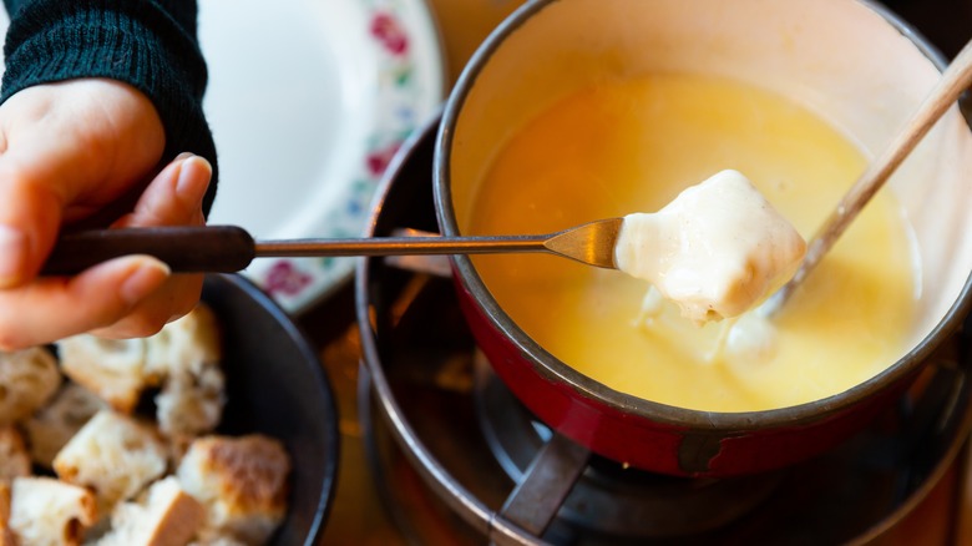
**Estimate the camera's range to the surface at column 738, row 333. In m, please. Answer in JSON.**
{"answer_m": 0.491}

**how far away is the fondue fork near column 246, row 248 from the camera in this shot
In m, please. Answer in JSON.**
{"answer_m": 0.383}

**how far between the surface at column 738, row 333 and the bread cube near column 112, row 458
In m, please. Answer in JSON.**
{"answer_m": 0.234}

